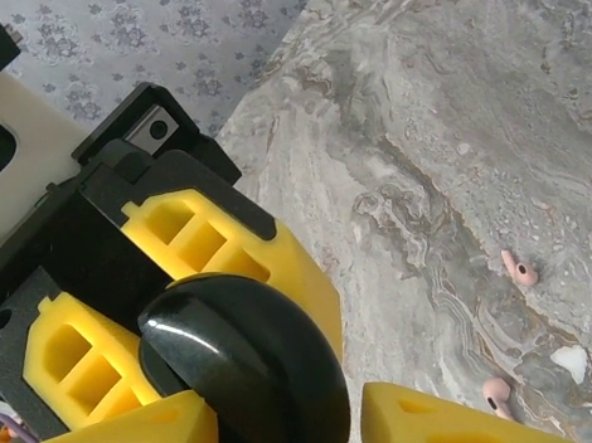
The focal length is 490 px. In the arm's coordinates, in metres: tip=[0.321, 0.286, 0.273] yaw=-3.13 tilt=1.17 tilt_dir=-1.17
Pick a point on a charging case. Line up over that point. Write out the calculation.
Charging case: pixel (251, 385)
Spot straight below the gripper: (289, 407)
Error right in the picture ≈ 0.006 m (measured parallel to the ground, though from here the point appears left of the landing spot)
Error up in the picture ≈ 0.001 m
Picture right, in the arm's axes = (cos(yaw), sin(yaw)) = (cos(-3.13), sin(-3.13)) = (-1.000, -0.012)
Picture up, in the arm's axes = (-sin(yaw), cos(yaw)) = (0.012, -1.000)
Move = error right × picture right + error up × picture up = 0.006 × (-1.000, -0.012) + 0.001 × (0.012, -1.000) = (-0.006, -0.001) m
Goal = tip + move = (0.321, 0.286) + (-0.006, -0.001) = (0.315, 0.285) m
Distance to move = √((-0.006)² + (-0.001)²) = 0.006 m
Lined up before the move (within 0.02 m)? 0.006 < 0.02, so yes
